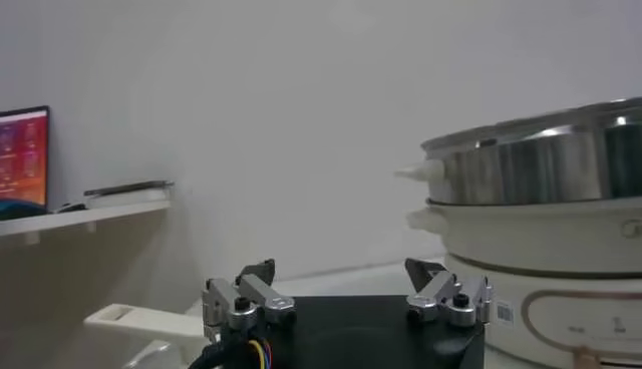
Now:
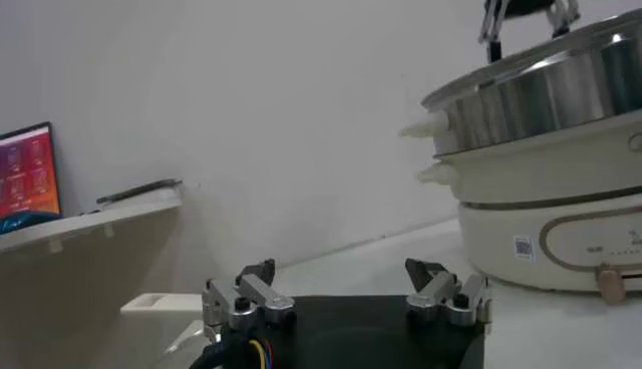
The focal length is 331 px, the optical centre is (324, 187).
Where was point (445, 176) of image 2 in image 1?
[436, 225]
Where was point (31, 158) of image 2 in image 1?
[24, 140]
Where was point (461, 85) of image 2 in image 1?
[463, 139]
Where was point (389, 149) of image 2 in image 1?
[385, 179]
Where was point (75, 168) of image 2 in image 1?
[67, 156]
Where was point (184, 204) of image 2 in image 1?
[172, 206]
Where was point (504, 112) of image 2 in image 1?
[501, 174]
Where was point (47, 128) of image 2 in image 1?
[45, 112]
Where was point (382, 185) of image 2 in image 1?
[374, 213]
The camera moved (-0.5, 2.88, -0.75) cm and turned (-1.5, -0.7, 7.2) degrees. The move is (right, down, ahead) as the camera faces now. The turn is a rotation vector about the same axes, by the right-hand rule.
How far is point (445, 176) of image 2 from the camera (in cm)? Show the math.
Same point in image 1: (436, 225)
Lens distortion: small
Corrected for the turn = (436, 225) rotated by (1.5, 0.7, -7.2) degrees = (444, 202)
Disparity in y = 202 − 176 = 26 px
Pixels from centre = 202 − 187 = 15 px
Depth = (focal length × move down − pixels from centre × move ahead) ÷ disparity = (331 × 2.88 − 15 × (-0.75)) ÷ 26 = (953.28 − (-11.25)) ÷ 26 = 964.53 ÷ 26 = 37.1 cm
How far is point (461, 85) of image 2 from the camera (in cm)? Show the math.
Same point in image 1: (463, 139)
Lens distortion: small
Corrected for the turn = (463, 139) rotated by (1.5, 0.7, -7.2) degrees = (461, 112)
Disparity in y = 112 − 85 = 27 px
Pixels from centre = 112 − 187 = -75 px
Depth = (focal length × move down − pixels from centre × move ahead) ÷ disparity = (331 × 2.88 − (-75) × (-0.75)) ÷ 27 = (953.28 − 56.25) ÷ 27 = 897.03 ÷ 27 = 33.2 cm
